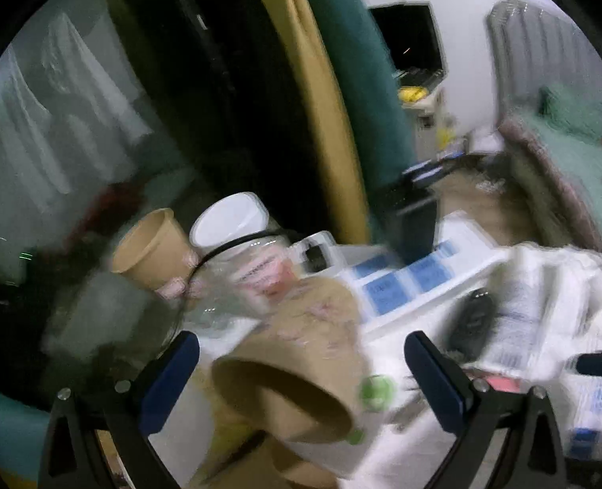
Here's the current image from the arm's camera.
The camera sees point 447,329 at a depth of 6.5 inches.
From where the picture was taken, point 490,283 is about 6.5 inches away.
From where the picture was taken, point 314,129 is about 21.0 inches away.
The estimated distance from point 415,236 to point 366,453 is 6.9 inches.
